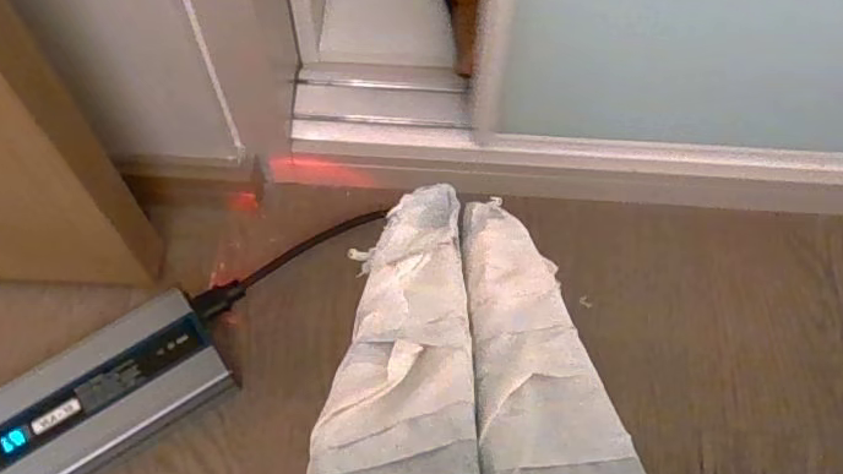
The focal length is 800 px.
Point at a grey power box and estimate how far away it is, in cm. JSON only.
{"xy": [142, 372], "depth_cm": 67.2}
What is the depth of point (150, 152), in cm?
74.3
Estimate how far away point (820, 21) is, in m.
0.564
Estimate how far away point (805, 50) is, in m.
0.592
